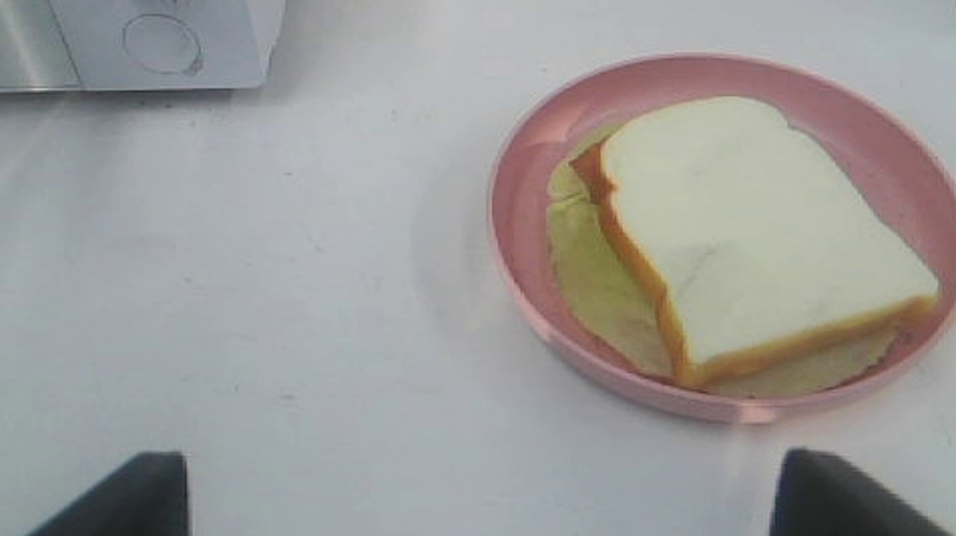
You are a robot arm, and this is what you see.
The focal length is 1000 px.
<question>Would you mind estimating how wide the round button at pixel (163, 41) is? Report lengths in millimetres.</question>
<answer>approx. 36 millimetres</answer>
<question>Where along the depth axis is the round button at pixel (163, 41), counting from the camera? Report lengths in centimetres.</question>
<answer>approx. 49.2 centimetres</answer>
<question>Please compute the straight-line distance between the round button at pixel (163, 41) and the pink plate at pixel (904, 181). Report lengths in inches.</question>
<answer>approx. 14.1 inches</answer>
